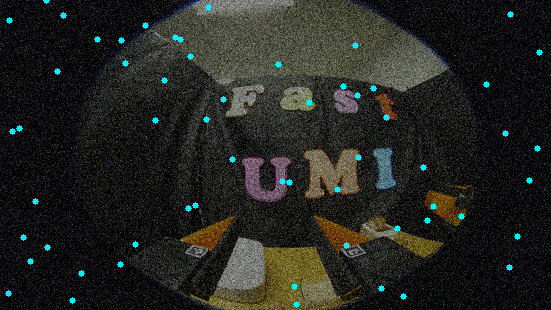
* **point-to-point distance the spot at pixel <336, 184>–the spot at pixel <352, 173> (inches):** 5.0
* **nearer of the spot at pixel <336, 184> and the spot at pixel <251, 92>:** spot at pixel <336, 184>
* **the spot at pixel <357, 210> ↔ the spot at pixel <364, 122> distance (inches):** 25.1
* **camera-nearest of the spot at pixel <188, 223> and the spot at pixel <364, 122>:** spot at pixel <188, 223>
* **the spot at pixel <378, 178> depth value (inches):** 26.2
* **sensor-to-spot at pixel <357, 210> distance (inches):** 26.0
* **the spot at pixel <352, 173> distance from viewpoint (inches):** 27.2
